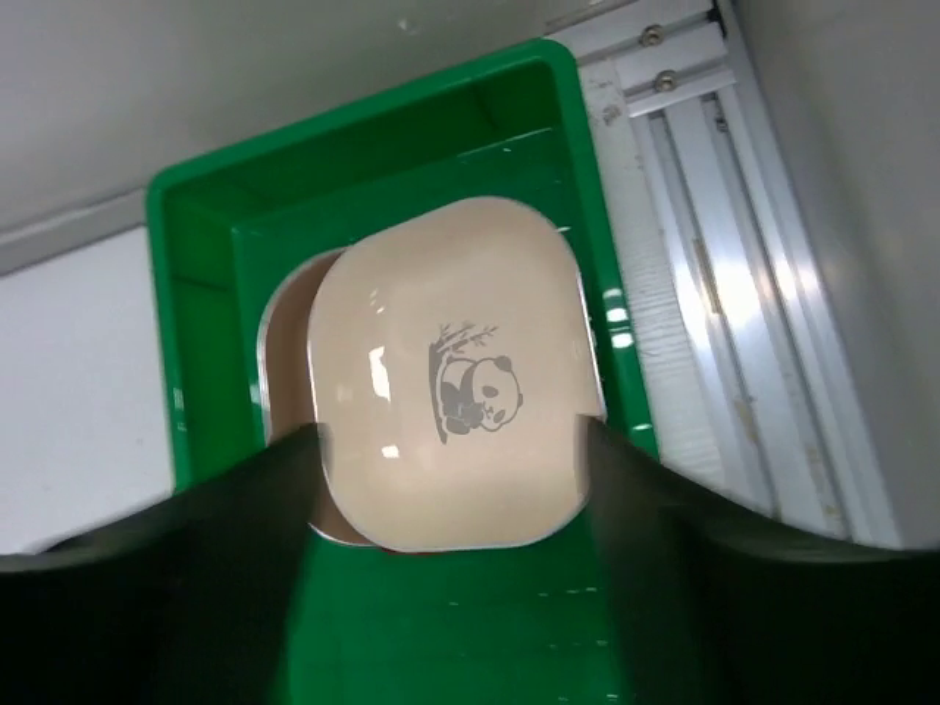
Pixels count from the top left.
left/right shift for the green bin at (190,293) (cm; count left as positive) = +15.5
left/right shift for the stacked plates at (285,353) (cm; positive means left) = +8.8
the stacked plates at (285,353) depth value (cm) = 29.1
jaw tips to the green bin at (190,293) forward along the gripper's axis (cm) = 15.9
